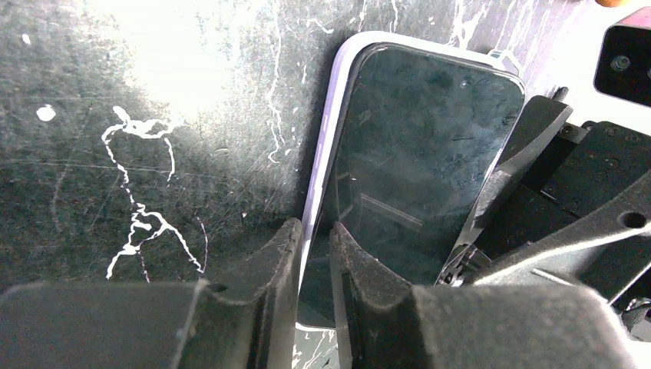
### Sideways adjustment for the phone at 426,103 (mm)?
46 mm right

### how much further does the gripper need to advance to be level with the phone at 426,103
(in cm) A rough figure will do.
3 cm

